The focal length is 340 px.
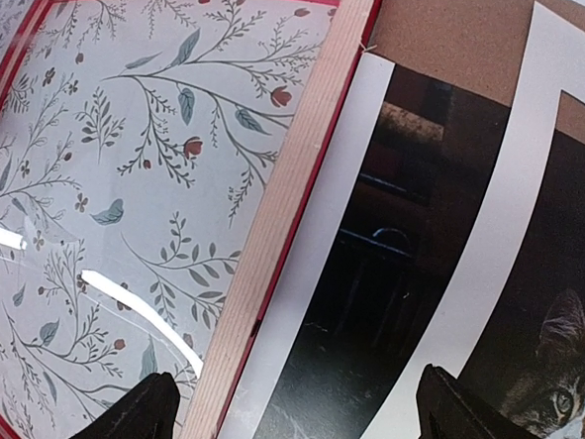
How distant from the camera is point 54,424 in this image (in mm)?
181

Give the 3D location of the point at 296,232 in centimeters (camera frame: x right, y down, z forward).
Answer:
(0.2, 0.5, 14.4)

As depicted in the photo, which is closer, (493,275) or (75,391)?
(493,275)

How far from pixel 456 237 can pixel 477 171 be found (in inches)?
1.21

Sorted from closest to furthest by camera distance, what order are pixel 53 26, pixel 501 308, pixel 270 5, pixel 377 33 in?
pixel 501 308 → pixel 377 33 → pixel 270 5 → pixel 53 26

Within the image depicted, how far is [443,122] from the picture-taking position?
13.8 centimetres

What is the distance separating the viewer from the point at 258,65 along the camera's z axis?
0.549 ft

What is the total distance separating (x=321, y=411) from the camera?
0.450ft

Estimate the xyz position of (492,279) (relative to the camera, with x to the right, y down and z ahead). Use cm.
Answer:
(8.7, 2.6, 12.8)

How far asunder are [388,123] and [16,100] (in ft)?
1.024

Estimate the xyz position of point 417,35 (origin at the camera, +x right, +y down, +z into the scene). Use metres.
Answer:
(0.062, -0.092, 0.144)

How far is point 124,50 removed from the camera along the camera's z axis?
193mm

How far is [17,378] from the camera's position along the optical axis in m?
0.194

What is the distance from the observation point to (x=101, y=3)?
0.681 feet

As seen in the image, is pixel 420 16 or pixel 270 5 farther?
pixel 270 5

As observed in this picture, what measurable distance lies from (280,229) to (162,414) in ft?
0.271

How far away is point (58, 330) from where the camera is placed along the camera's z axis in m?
0.184

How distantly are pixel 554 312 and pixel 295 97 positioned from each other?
0.537 ft

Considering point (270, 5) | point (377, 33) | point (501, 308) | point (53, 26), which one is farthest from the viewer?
point (53, 26)

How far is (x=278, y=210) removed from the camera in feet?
0.449

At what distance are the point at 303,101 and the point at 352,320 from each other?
0.315 feet

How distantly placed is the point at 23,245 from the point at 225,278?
0.580ft
